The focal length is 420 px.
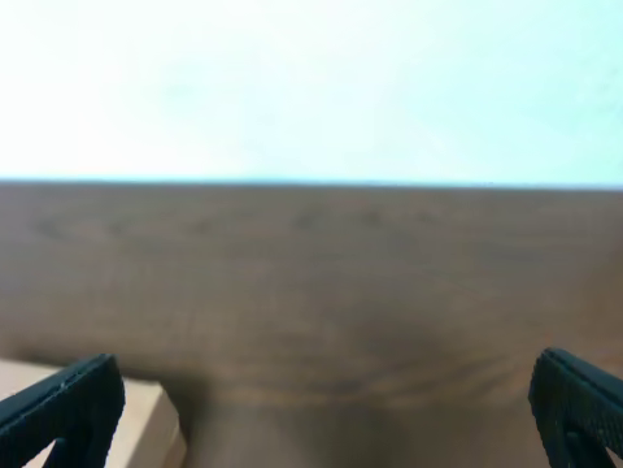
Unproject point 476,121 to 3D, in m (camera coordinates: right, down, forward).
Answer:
(0.229, -0.155, 0.574)

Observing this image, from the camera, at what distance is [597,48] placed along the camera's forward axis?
51.5 centimetres

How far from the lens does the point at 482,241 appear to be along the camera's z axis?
551 millimetres

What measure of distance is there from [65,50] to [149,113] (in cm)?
11.3

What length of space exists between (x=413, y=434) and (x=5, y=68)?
610mm

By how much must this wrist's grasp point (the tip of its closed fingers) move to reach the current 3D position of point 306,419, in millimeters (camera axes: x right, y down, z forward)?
(-6, 126, 271)

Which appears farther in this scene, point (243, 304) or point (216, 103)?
point (216, 103)

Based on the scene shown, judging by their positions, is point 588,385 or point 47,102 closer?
point 588,385

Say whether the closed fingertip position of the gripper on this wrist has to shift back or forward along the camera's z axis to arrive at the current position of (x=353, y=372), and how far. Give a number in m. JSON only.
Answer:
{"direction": "forward", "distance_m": 0.306}

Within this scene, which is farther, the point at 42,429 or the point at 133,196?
the point at 133,196

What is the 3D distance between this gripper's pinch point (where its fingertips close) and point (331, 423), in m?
0.298

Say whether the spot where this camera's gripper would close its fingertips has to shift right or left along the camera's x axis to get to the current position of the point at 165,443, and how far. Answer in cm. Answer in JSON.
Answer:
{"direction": "left", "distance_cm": 10.1}

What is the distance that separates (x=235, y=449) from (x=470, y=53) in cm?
50.6

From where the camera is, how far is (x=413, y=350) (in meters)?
0.422

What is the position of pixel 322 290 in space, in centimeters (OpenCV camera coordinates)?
(1.3, 6.4, 48.0)

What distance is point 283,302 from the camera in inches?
18.31

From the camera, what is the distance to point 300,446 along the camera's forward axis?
0.349 metres

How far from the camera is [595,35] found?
0.505m

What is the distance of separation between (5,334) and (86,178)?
0.871 feet

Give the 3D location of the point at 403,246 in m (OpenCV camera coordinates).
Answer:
(0.118, 0.016, 0.540)

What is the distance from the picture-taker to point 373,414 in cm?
37.1

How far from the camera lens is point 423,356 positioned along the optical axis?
41.7cm

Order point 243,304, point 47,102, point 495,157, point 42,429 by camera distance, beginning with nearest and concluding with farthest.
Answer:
point 42,429 → point 243,304 → point 47,102 → point 495,157

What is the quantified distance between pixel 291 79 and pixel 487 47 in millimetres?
246

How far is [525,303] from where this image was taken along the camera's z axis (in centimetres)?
47.2

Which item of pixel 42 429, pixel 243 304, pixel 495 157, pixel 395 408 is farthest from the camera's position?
pixel 495 157

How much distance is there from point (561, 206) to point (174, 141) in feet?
1.872
